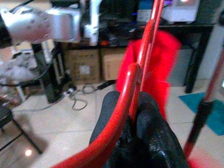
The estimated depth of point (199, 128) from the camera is 40.4 cm.
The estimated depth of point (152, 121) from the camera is 6.4 cm.
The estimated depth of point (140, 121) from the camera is 6.7 cm.
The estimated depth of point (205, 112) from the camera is 37.6 cm.
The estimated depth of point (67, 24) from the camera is 29.1 cm.
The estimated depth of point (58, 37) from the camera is 30.0 cm.
